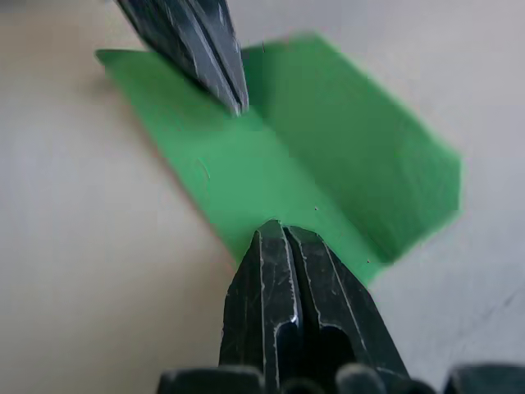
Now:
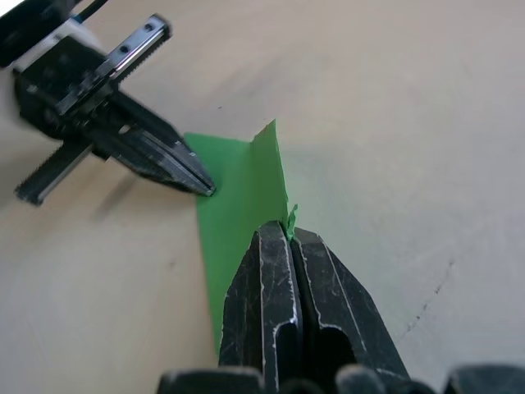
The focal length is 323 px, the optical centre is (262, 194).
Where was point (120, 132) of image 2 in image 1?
out of view
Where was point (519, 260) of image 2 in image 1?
out of view
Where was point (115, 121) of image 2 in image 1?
out of view
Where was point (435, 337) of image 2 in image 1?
[491, 357]
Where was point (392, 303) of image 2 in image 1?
[448, 301]
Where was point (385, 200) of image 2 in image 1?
[471, 177]
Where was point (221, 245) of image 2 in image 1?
[247, 162]
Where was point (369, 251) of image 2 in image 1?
[435, 231]
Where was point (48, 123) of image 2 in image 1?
out of view
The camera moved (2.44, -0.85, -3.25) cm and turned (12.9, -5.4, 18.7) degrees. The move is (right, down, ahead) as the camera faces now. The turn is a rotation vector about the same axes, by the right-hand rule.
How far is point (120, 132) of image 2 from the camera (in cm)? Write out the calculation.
Match in image 1: out of view, so can't triangulate
Depth by eye: about 15.5 cm
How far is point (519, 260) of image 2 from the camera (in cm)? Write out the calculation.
Match in image 1: out of view, so can't triangulate
Depth by eye: about 10.0 cm
